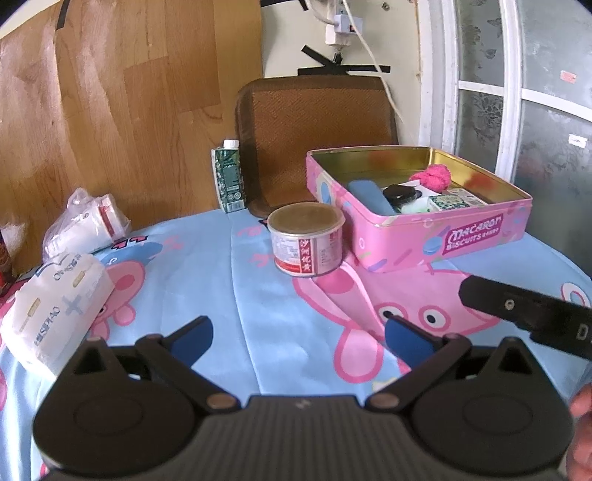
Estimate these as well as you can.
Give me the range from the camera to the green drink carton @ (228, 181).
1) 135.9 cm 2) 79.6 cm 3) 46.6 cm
3) 46.6 cm
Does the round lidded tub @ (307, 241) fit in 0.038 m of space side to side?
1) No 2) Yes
1) No
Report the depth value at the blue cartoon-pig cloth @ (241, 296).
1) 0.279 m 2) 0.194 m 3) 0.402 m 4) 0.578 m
1) 0.279 m
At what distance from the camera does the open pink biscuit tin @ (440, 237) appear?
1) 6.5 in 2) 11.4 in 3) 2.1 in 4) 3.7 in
2) 11.4 in
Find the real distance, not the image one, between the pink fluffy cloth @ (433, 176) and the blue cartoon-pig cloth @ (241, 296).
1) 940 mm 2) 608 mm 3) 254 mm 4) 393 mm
4) 393 mm
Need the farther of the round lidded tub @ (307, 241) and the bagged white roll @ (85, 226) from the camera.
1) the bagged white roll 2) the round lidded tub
1) the bagged white roll
